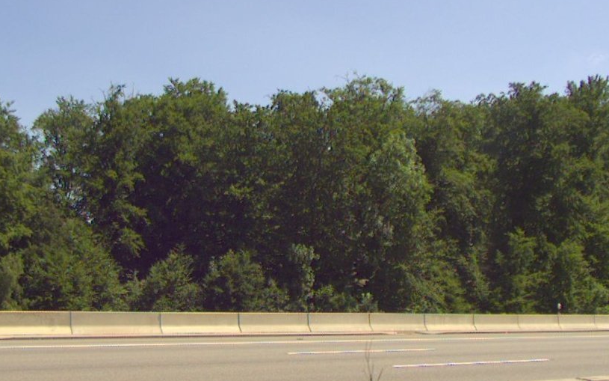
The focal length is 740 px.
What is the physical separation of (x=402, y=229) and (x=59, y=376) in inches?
2426

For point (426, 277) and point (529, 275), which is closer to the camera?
point (426, 277)

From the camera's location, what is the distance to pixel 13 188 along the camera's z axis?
57029 millimetres

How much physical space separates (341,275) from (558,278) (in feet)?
92.5

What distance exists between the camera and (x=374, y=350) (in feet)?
64.9

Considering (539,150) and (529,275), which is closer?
(529,275)

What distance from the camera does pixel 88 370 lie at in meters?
12.7

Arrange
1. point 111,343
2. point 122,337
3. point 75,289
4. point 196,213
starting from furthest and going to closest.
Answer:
point 196,213 > point 75,289 > point 122,337 > point 111,343

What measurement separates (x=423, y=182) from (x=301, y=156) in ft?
37.6

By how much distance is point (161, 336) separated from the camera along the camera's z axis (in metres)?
22.3

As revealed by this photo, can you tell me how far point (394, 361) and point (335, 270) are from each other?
57.8 m

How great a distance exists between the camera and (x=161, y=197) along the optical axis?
7331cm

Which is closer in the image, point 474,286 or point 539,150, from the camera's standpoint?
point 474,286

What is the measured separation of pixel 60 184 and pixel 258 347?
6200cm

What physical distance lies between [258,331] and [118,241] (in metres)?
46.8

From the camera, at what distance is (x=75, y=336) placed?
21285 mm

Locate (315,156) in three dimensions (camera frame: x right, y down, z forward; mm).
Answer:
(877, -3098, 72688)

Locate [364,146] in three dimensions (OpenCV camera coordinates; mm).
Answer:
(5325, -3862, 72379)

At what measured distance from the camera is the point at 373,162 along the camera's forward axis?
72081mm

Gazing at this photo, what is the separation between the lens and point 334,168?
70112 millimetres

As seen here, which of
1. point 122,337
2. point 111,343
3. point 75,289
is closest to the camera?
point 111,343

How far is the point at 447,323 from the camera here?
117 feet

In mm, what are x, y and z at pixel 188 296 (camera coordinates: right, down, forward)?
(-9893, 8572, 62162)
